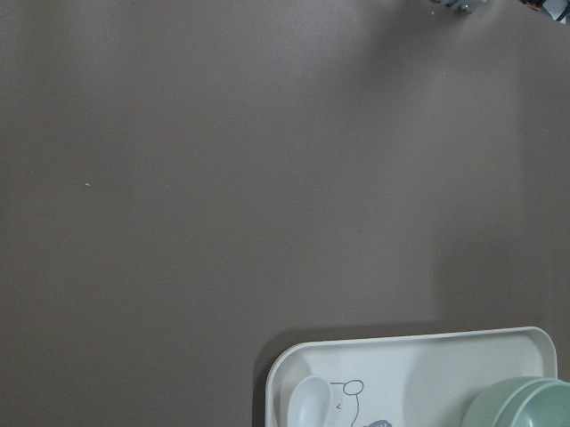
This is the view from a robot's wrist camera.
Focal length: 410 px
Depth to the spot at (414,251), please. -> about 38.0 cm
So how far is the spot at (320,77) from the spot at (138,213)? -> about 19.0 cm
How far into the scene is the spot at (373,146), counting from the camera? -> about 37.4 cm
